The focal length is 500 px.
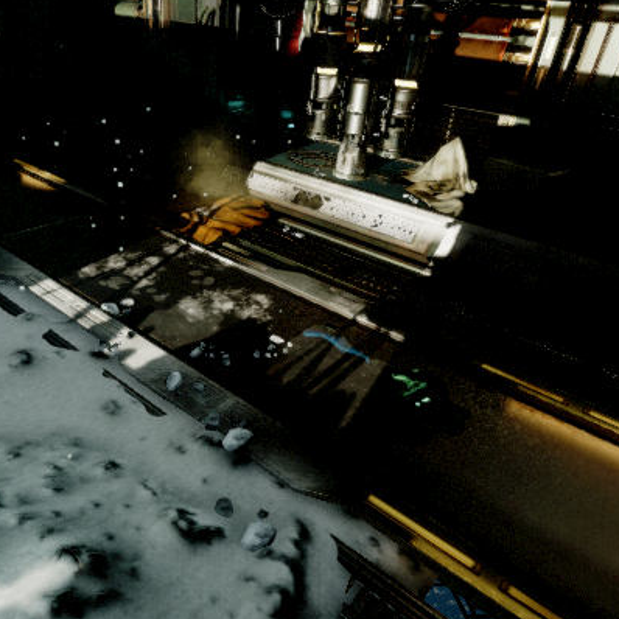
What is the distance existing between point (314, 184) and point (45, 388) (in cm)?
436

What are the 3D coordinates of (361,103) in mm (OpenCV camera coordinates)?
(585, -2432, 6162)

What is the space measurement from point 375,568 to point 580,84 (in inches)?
239

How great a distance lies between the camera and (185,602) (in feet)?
6.24

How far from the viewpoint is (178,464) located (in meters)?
2.68

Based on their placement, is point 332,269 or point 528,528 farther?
point 332,269

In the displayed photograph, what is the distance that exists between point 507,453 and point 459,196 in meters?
3.68

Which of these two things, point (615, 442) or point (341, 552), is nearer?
point (341, 552)

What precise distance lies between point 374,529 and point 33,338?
2.79 meters

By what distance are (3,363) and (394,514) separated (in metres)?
2.72

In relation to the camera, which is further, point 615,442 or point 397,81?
point 397,81

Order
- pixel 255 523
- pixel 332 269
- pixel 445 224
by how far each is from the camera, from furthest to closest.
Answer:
pixel 445 224 → pixel 332 269 → pixel 255 523

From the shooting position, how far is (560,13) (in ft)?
19.9

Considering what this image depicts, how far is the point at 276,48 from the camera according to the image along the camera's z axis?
10073mm

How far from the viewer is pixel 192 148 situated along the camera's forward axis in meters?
7.54

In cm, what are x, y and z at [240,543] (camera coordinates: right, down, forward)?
(-33, 111, 227)

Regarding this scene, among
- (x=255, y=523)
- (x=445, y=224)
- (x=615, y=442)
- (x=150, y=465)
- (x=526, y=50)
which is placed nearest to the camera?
(x=255, y=523)

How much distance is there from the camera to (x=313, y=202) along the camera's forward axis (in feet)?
30.0

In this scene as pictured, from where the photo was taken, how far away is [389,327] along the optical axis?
170 inches

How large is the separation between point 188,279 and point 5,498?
296cm

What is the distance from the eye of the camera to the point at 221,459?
2763 mm

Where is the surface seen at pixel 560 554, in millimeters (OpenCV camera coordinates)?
(1289, 1277, 2635)

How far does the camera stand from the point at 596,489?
3.07 meters
